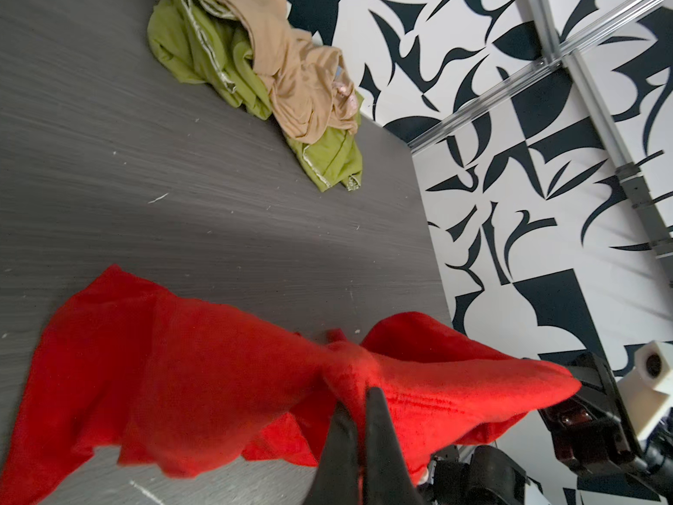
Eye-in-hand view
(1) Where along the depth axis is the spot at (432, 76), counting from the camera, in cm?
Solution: 70.4cm
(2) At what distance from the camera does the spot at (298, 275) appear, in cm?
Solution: 44.5cm
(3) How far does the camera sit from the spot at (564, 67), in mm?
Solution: 661mm
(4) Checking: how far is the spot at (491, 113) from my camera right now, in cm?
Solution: 78.5cm
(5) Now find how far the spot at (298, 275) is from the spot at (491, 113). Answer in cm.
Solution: 72.5cm
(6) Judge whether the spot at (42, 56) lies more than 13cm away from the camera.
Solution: yes
